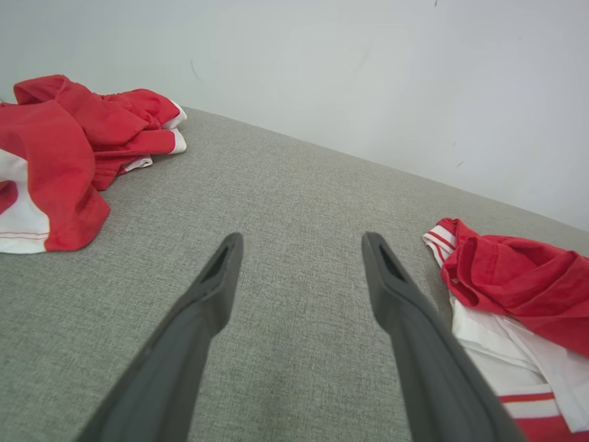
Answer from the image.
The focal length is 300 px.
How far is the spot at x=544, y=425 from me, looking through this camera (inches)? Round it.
Somewhere near 6 in.

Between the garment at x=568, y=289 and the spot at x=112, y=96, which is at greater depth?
I think the spot at x=112, y=96.

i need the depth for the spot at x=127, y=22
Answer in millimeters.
Looks like 531 mm.

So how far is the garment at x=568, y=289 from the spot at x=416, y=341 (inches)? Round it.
Best guess: 8 in.

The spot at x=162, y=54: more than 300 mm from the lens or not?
yes

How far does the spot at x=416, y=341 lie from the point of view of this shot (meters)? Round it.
About 0.07 m.

